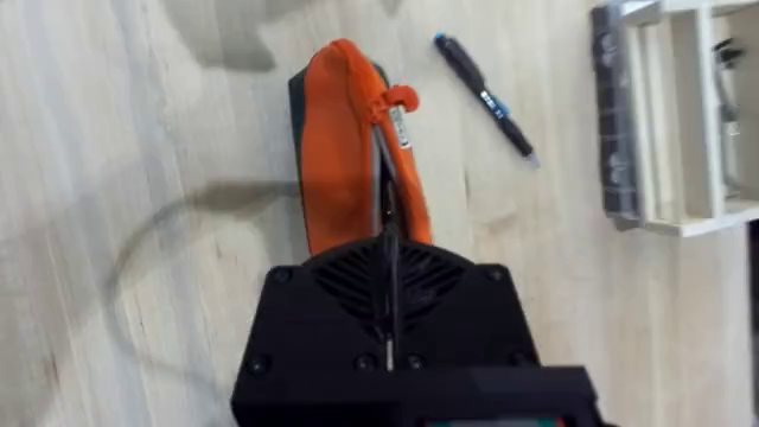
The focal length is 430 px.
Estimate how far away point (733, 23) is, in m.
0.366
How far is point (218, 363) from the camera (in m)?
0.341
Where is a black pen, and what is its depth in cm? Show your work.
Pixel: (459, 61)
Opposite edges: (439, 34), (539, 164)
Apparent span = sqrt((539 - 439)^2 + (164 - 34)^2) = 164 px
Real span ≈ 14.4 cm
Depth = focal length * real span / apparent span = 430 * 14.4 / 164 = 37.8 cm
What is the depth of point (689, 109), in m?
0.349
